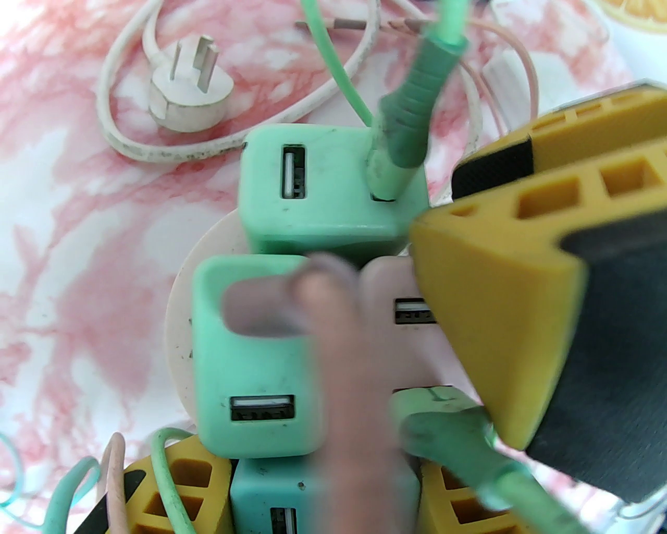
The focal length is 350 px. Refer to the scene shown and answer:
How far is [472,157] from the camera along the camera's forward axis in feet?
0.234

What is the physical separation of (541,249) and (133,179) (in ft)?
0.495

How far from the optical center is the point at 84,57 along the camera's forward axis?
0.415 feet

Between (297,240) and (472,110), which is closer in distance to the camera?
(297,240)

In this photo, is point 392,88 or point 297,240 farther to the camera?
point 392,88

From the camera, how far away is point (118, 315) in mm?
127

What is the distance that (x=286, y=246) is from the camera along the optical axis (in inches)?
2.72

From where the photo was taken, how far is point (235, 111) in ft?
0.478

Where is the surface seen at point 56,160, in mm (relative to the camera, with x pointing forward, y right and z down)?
(122, -127, -51)

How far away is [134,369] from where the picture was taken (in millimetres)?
127

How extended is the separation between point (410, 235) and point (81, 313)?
5.36 inches

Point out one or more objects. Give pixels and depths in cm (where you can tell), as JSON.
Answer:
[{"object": "teal charger", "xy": [271, 496], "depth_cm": 5.7}, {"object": "pink cable", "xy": [344, 376]}, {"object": "round white socket", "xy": [174, 323]}]

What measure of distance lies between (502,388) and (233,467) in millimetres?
59

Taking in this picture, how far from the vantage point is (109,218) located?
0.422 ft

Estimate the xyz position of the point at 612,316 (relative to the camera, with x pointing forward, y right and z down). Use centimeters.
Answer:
(2.3, 2.7, 0.4)

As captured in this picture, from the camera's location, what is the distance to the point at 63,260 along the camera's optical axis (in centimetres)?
12.2

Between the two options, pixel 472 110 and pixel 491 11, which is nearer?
pixel 472 110
